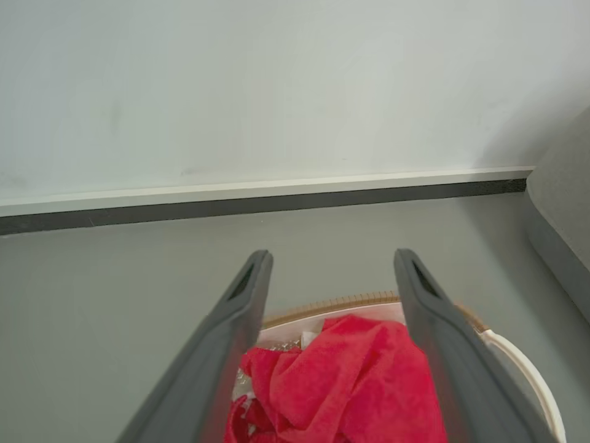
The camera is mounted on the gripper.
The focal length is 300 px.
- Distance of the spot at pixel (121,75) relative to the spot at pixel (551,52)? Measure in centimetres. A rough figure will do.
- 58 centimetres
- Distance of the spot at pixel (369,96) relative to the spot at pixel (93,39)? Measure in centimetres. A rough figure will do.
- 32 centimetres
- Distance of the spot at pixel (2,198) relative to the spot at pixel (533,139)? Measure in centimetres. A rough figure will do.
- 87 centimetres
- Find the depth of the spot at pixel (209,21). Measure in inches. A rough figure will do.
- 12 inches
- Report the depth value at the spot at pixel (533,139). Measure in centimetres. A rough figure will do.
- 52 centimetres
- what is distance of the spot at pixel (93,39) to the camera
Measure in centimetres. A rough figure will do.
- 31 centimetres
